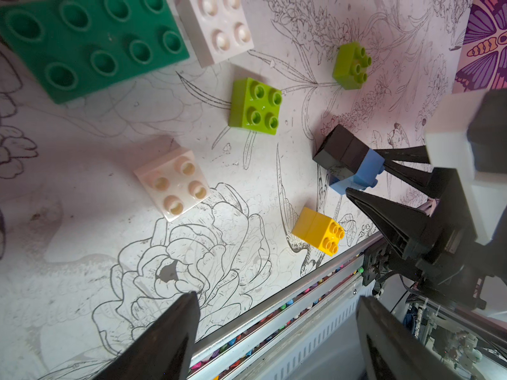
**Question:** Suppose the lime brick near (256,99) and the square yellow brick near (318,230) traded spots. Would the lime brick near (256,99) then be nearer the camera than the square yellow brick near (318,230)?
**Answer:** no

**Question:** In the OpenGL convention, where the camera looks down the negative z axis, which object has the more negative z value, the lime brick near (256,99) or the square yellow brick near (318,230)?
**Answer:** the square yellow brick

